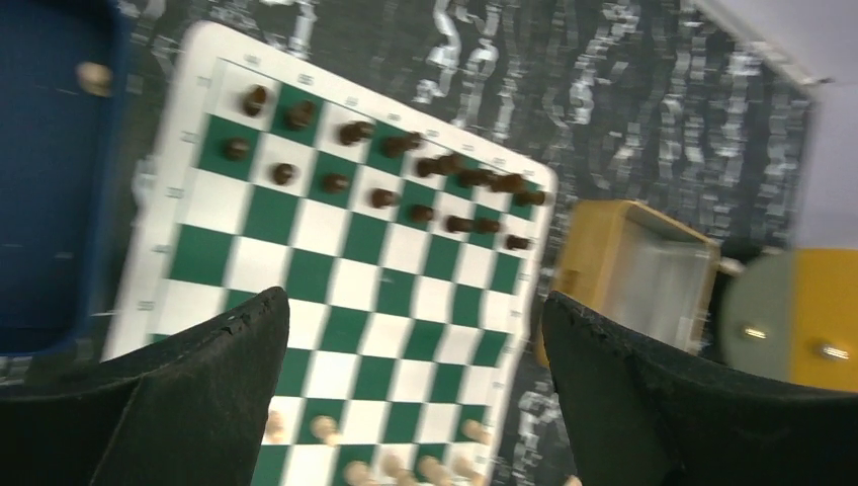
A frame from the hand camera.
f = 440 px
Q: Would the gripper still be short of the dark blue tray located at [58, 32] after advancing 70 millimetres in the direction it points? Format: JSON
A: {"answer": true}
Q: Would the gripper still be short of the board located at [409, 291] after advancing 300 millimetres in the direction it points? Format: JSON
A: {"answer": false}
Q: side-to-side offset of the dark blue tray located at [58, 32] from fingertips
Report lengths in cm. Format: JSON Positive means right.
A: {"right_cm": -20.1}
